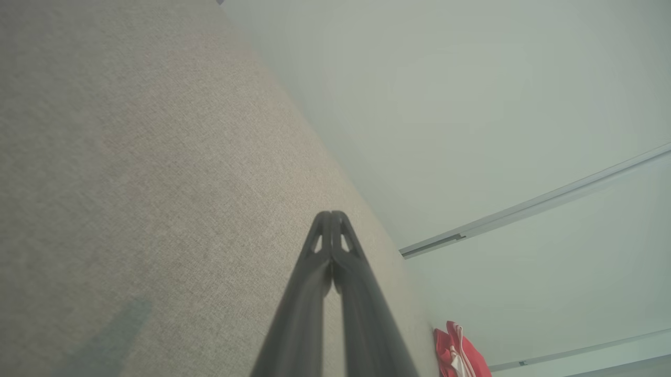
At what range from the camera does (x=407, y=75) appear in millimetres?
626

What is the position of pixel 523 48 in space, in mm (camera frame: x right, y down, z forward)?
(420, -296, 552)

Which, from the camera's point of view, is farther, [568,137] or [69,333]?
[568,137]

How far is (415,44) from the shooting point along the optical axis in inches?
22.95

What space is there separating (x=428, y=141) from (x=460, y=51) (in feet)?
0.75

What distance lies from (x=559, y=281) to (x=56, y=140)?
1.30 metres

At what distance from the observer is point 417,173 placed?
0.77 meters

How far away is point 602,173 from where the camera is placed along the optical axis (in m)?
0.67

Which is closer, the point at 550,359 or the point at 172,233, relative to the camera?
the point at 172,233

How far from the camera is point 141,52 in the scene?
20.0 cm

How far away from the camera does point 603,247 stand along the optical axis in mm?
789

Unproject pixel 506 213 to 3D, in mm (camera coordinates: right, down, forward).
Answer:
(553, 99, 816)

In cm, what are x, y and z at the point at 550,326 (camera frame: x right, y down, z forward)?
(89.2, 59.0, 101.6)

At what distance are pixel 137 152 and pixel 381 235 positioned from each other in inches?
15.48

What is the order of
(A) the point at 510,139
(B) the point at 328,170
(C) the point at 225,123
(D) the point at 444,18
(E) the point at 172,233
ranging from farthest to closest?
1. (A) the point at 510,139
2. (D) the point at 444,18
3. (B) the point at 328,170
4. (C) the point at 225,123
5. (E) the point at 172,233

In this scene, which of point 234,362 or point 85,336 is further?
point 234,362

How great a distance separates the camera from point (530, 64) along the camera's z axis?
22.36 inches

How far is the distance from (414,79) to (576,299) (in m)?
1.05

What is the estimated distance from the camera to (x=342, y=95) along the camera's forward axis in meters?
0.68

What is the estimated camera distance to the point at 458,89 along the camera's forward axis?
0.62 metres

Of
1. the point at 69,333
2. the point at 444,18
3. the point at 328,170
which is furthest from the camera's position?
the point at 444,18

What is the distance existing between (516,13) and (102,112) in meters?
0.71

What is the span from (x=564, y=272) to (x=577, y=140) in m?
0.53
